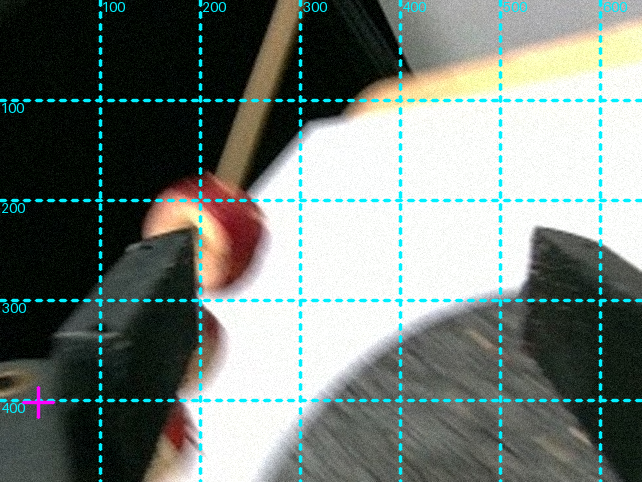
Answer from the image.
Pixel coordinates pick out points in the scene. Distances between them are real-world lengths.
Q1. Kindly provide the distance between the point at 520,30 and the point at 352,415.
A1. ~156.8 cm

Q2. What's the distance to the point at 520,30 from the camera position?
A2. ~157.5 cm

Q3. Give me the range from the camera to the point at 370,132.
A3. ~54.8 cm

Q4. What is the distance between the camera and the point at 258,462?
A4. ~30.6 cm

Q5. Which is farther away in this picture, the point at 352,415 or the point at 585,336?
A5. the point at 352,415

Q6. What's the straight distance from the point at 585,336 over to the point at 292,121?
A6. ~154.0 cm

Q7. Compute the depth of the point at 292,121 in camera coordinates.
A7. ~158.1 cm

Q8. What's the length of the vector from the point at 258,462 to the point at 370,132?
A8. ~33.9 cm

